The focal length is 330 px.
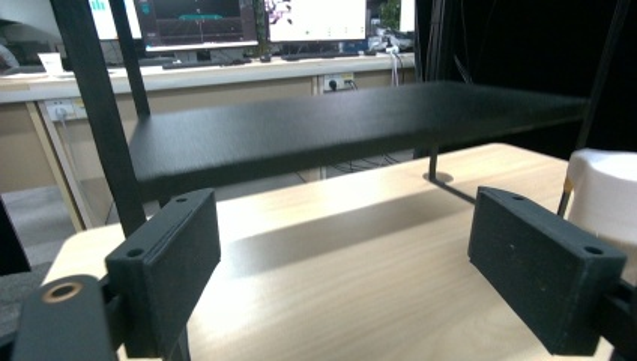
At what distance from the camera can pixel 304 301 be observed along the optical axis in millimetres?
305

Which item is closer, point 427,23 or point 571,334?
point 571,334

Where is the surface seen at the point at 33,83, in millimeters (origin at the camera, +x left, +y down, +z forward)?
(988, -339, 1124)

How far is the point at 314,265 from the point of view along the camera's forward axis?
13.99 inches

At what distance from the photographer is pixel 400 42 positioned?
6.741 ft

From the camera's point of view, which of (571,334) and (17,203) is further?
(17,203)

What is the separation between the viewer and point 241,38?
2.05 metres

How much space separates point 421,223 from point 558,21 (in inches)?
42.20

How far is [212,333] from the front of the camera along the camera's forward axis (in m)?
0.27

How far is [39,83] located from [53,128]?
16.3cm

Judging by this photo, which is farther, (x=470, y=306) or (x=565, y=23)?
(x=565, y=23)

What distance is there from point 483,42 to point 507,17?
117 mm

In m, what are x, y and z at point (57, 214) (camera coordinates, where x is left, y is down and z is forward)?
(1.419, 0.180, 1.761)

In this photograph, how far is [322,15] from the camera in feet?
6.85

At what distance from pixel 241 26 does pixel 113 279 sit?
2244 millimetres

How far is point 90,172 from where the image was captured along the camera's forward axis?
1.31 metres

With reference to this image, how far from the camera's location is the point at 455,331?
0.879ft

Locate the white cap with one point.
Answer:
[609,196]
